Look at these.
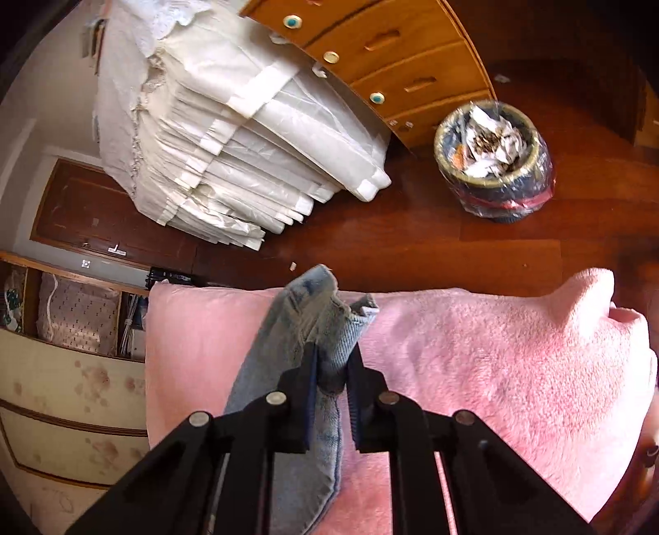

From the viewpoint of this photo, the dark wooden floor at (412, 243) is 664 mm away.
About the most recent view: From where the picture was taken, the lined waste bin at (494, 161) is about 386 mm away.
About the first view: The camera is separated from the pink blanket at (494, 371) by 108 mm.
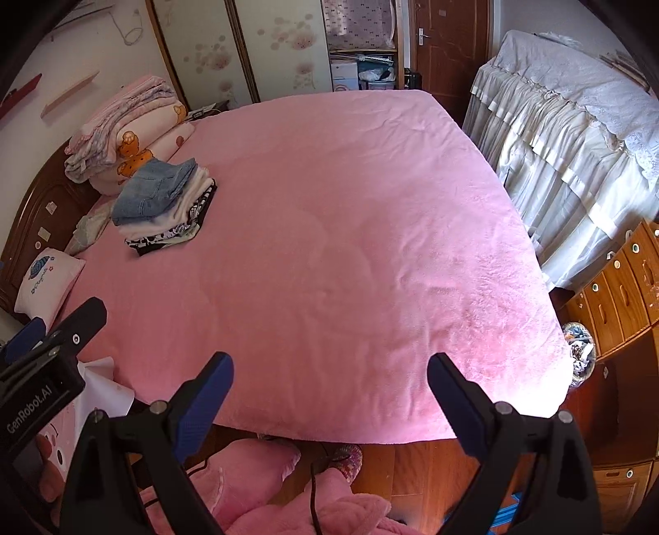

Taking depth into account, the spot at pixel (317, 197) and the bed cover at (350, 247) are 192 mm apart.
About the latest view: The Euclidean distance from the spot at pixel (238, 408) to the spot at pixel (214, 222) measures 477 mm.
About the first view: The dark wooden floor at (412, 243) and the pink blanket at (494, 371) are 594 mm apart.
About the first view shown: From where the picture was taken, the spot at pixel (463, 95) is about 404 mm away.
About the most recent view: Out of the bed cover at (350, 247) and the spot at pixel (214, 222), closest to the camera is the bed cover at (350, 247).
